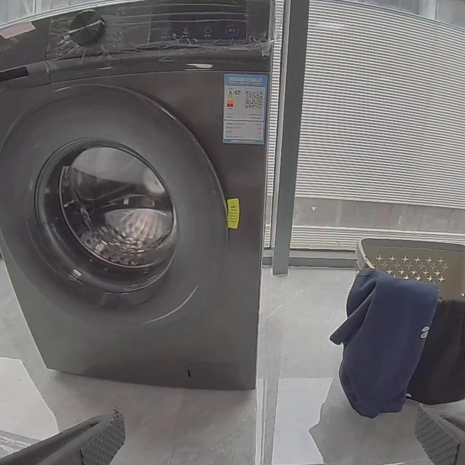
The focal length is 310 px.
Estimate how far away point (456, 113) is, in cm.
117.8
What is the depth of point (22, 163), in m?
0.465
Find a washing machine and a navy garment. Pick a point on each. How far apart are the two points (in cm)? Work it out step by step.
Washing machine: at (122, 119), depth ≈ 43.6 cm
Navy garment: at (381, 335), depth ≈ 60.5 cm
Gap in the image plane ≈ 59.4 cm
Depth gap = 60.5 - 43.6 = 16.9 cm
Straight-line distance = √(gap in the image plane² + depth gap²) = √(59.4² + 16.9²) = 61.8 cm
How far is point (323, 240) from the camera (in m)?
1.443
